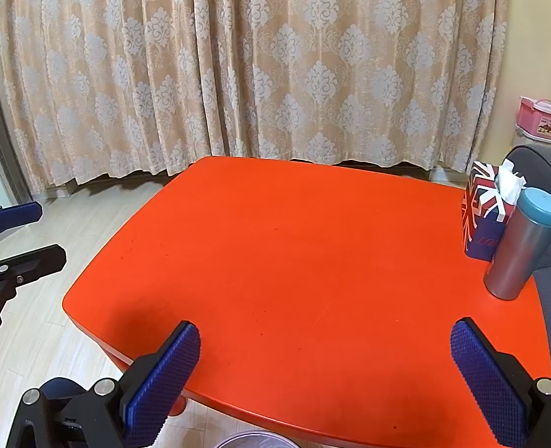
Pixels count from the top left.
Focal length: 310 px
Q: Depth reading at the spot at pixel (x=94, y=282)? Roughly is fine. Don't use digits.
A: Forty-five centimetres
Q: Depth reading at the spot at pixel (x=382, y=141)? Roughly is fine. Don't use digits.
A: One hundred twenty-nine centimetres
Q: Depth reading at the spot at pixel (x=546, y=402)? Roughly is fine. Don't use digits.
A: Four centimetres
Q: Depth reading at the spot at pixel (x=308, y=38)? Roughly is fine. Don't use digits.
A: One hundred six centimetres
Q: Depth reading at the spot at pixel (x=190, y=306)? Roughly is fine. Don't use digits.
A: Forty centimetres
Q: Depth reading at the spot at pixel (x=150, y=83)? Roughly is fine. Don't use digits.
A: One hundred eighteen centimetres
